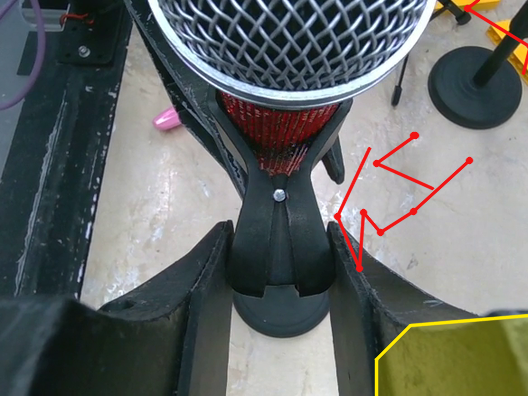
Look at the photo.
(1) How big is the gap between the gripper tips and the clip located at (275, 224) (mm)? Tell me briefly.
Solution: Approximately 25 millimetres.
